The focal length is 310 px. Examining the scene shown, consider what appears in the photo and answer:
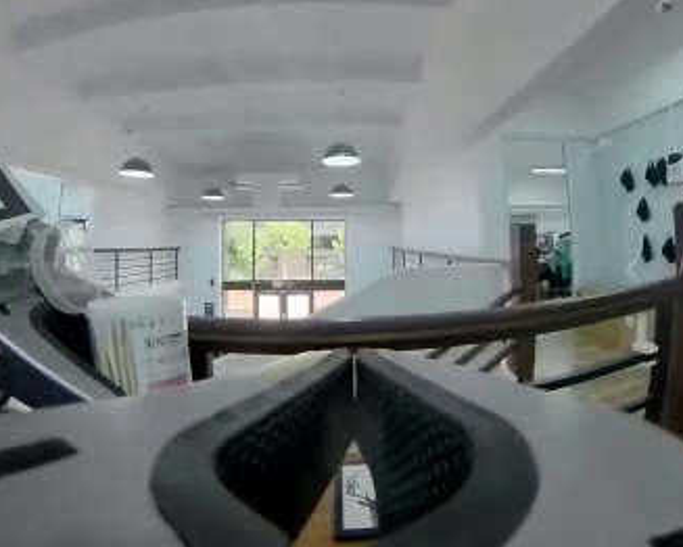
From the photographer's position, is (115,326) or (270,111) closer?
(115,326)

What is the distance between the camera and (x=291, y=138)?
541.2 cm

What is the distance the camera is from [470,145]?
3.004m

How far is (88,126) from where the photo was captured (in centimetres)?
422.3

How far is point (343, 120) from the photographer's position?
15.836ft

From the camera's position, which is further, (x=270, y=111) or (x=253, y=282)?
(x=253, y=282)

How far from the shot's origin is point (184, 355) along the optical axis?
6.78 inches

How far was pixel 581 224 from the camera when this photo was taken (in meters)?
3.140

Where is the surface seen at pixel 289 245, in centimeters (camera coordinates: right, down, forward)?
(-100.3, -51.7, 603.8)

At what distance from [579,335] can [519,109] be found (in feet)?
8.772

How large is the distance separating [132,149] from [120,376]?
6.625 meters

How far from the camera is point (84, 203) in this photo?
4.780 metres

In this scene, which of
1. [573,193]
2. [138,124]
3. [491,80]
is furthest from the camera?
[138,124]

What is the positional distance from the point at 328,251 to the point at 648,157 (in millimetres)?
5123

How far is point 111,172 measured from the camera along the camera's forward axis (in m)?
4.831

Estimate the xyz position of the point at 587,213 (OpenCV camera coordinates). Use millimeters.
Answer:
(2942, -570, 3121)

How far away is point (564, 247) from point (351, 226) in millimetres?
3764

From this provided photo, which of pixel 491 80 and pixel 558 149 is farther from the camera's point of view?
pixel 558 149

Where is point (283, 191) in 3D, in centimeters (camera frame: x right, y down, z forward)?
(-113.4, -153.5, 583.0)

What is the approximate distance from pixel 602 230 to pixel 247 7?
15.836ft

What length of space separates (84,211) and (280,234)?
3686mm

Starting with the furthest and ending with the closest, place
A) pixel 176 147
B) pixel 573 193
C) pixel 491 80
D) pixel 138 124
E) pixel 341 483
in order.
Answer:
1. pixel 176 147
2. pixel 138 124
3. pixel 573 193
4. pixel 491 80
5. pixel 341 483

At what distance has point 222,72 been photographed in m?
3.678
